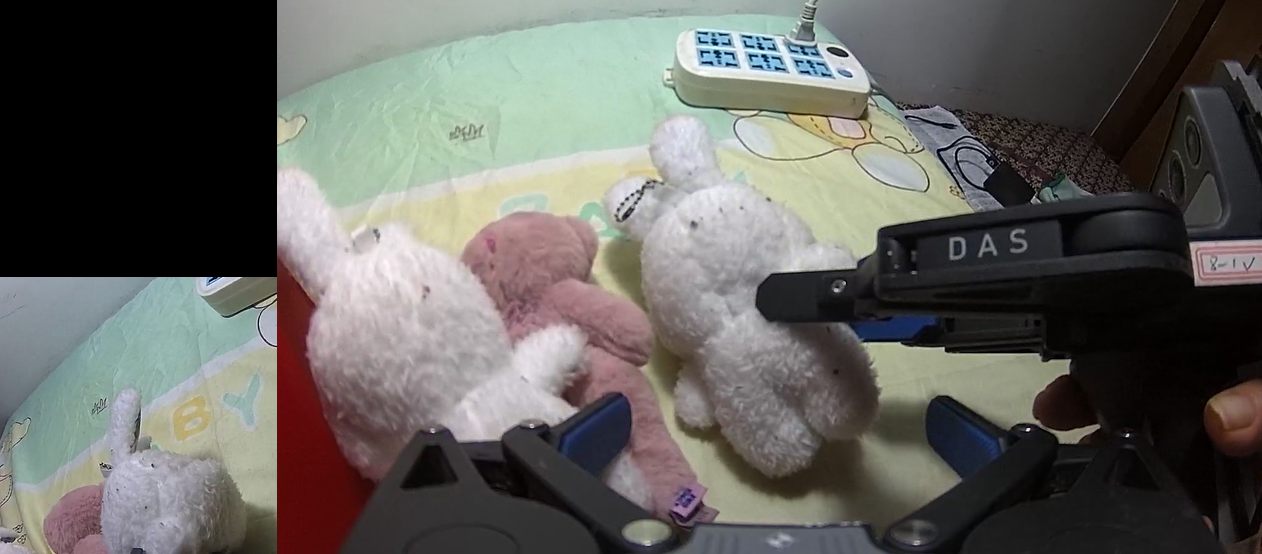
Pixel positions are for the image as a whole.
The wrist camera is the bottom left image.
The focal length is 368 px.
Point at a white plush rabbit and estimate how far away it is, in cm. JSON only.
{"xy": [172, 513], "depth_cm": 13.6}
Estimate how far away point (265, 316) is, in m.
0.264
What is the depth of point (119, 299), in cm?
49.7
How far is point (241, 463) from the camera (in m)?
0.225
